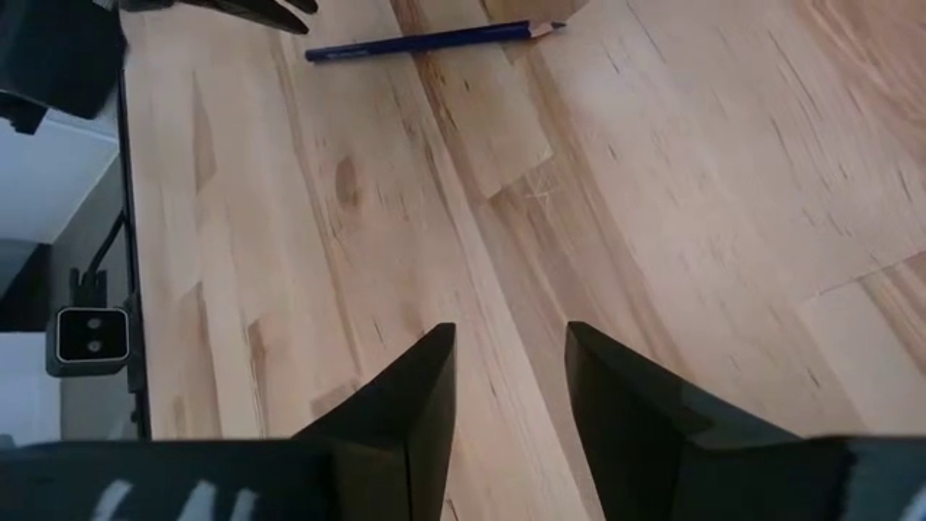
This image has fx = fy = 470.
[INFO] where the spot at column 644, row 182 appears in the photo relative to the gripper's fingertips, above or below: above
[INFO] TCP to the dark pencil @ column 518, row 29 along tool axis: 13 cm
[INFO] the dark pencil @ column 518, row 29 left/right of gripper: right
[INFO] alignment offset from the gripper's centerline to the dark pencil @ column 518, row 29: right by 1 cm and up by 8 cm
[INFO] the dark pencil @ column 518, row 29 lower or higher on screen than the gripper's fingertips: higher
